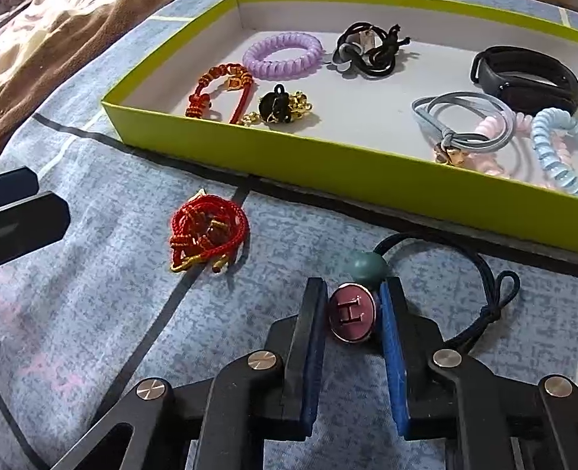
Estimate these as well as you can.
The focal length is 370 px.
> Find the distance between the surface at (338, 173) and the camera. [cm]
13.4 centimeters
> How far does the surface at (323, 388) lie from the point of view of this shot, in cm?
11.1 centimeters
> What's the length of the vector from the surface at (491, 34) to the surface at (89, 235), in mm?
263 millimeters
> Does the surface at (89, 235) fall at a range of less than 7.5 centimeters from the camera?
no
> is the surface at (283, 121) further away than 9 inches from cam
no
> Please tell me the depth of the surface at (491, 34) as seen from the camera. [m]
0.179 meters
